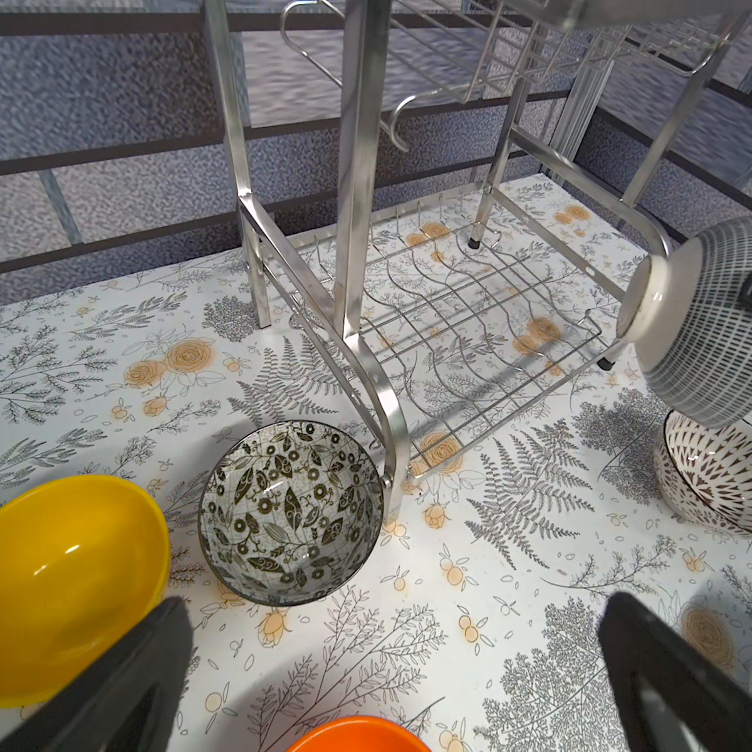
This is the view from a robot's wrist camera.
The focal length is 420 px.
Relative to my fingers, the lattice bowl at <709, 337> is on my right.
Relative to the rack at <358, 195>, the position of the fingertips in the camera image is lower.
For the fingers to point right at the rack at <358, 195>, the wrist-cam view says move up.
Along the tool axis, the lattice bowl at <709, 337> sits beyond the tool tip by 13 cm.
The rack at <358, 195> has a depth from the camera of 19 cm.
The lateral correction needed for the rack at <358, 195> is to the left.
